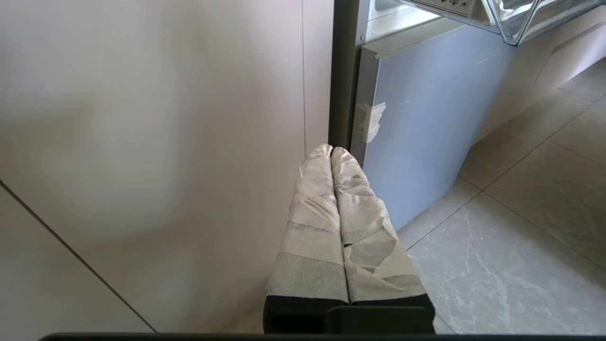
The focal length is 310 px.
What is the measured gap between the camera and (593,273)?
1.062m

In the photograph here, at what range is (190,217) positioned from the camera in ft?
1.984

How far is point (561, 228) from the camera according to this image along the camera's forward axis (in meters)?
1.190

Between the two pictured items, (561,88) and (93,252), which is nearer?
(93,252)

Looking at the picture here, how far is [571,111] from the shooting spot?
172.7cm

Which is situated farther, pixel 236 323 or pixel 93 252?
pixel 236 323

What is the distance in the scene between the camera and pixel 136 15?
362 millimetres

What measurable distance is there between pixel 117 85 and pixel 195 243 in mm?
370

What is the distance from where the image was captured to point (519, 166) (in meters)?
1.437

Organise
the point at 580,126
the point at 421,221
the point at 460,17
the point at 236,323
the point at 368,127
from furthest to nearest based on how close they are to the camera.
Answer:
the point at 580,126 > the point at 421,221 > the point at 236,323 > the point at 368,127 > the point at 460,17

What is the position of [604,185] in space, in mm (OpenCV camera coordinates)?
(1333, 66, 1344)

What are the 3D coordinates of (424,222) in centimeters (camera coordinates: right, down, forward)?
(49.4, 20.4, 122.5)

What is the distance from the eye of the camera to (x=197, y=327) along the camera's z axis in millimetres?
857

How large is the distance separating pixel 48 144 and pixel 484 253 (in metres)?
1.275

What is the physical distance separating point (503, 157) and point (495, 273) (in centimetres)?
65.6

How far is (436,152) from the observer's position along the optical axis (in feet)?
3.093

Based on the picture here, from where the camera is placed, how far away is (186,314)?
31.48 inches

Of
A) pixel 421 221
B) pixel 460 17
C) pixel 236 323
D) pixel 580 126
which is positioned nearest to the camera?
pixel 460 17

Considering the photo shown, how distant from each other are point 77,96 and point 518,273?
131.6 cm

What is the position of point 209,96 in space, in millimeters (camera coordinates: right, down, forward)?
(-138, -115, 481)

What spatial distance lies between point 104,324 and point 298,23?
69.1 centimetres

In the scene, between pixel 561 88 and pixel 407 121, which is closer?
pixel 407 121

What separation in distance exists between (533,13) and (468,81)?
0.410 meters
